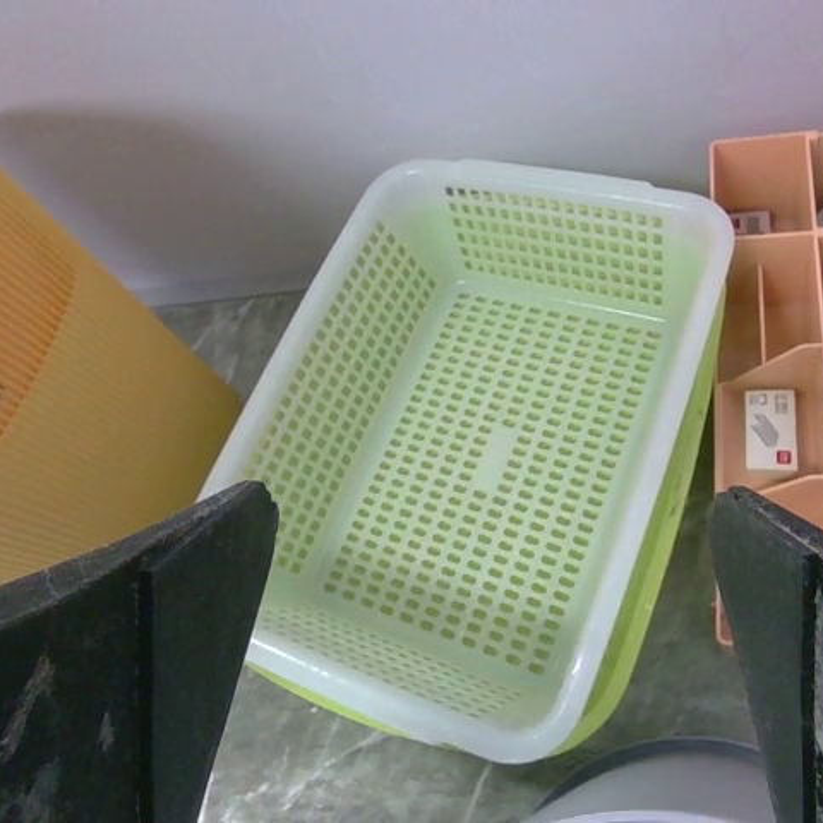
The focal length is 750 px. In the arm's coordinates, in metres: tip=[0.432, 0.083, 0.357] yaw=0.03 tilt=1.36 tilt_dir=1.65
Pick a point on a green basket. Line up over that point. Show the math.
Green basket: pixel (551, 179)
Where the gripper would land: (648, 700)
Gap right in the image ~ -0.030 m
Gap up in the image ~ 0.315 m
Image right, in the arm's axes = (cos(yaw), sin(yaw)) = (cos(0.03), sin(0.03)) = (1.000, 0.030)
Image up, in the arm's axes = (-sin(yaw), cos(yaw)) = (-0.030, 1.000)
Move = gap right * image right + gap up * image up = -0.030 * (1.000, 0.030) + 0.315 * (-0.030, 1.000) = (-0.039, 0.314) m
Goal = tip + move = (0.432, 0.083) + (-0.039, 0.314) = (0.393, 0.397) m
Distance to move = sqrt((-0.039)**2 + 0.314**2) = 0.316 m
Lined up to begin with (within 0.02 m)? 0.316 >= 0.02, so no
